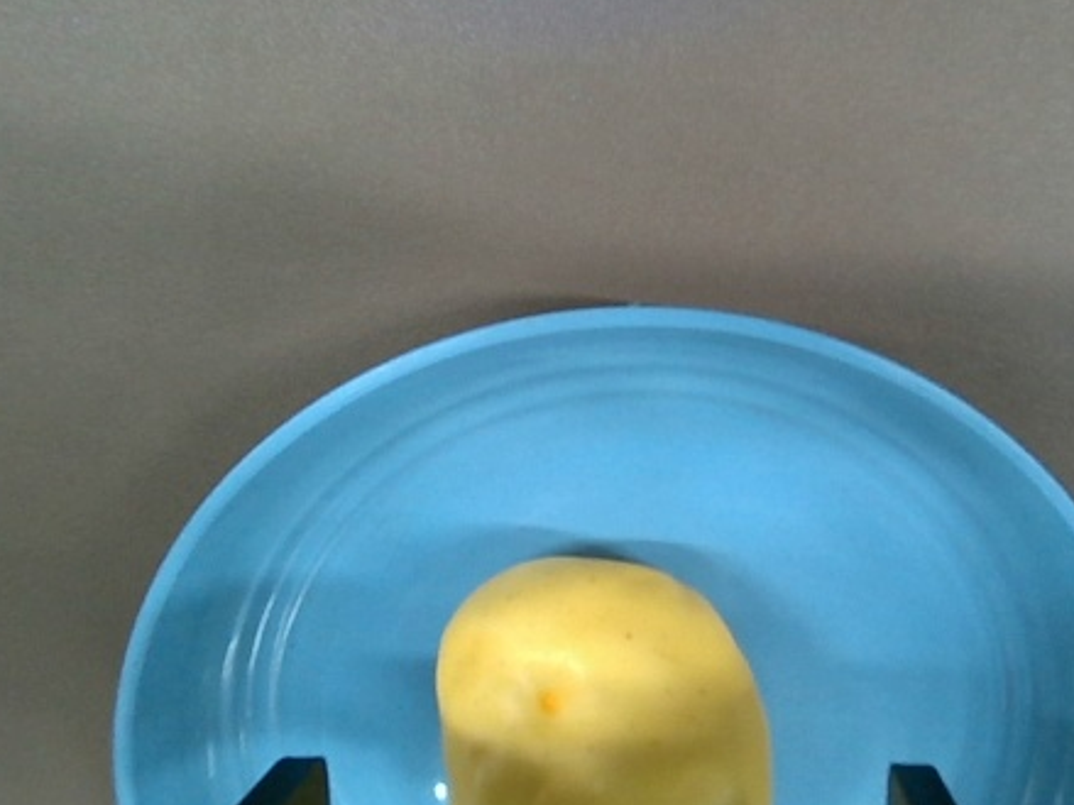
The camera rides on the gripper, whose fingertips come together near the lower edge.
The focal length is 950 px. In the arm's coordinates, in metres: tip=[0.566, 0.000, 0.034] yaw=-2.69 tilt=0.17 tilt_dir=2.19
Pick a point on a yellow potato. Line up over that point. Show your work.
Yellow potato: at (603, 791)
Where the gripper would land: (616, 784)
Offset right in the image ~ -0.002 m
Offset up in the image ~ 0.005 m
Image right, in the arm's axes = (cos(yaw), sin(yaw)) = (cos(-2.69), sin(-2.69)) = (-0.900, -0.436)
Image up, in the arm's axes = (-sin(yaw), cos(yaw)) = (0.436, -0.900)
Move = offset right * image right + offset up * image up = -0.002 * (-0.900, -0.436) + 0.005 * (0.436, -0.900) = (0.004, -0.004) m
Target = tip + move = (0.566, 0.000) + (0.004, -0.004) = (0.570, -0.004) m
Distance to move = sqrt(0.004**2 + (-0.004)**2) = 0.006 m
Already lined up (within 0.02 m)? 0.006 < 0.02, so yes
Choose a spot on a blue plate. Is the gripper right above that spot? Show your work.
Blue plate: at (918, 512)
Where the gripper would land: (616, 784)
Offset right in the image ~ 0.058 m
Offset up in the image ~ 0.039 m
Image right, in the arm's axes = (cos(yaw), sin(yaw)) = (cos(-2.69), sin(-2.69)) = (-0.900, -0.436)
Image up, in the arm's axes = (-sin(yaw), cos(yaw)) = (0.436, -0.900)
Move = offset right * image right + offset up * image up = 0.058 * (-0.900, -0.436) + 0.039 * (0.436, -0.900) = (-0.035, -0.060) m
Target = tip + move = (0.566, 0.000) + (-0.035, -0.060) = (0.531, -0.060) m
Distance to move = sqrt((-0.035)**2 + (-0.060)**2) = 0.069 m
Lined up (within 0.02 m)? 0.069 >= 0.02, so no
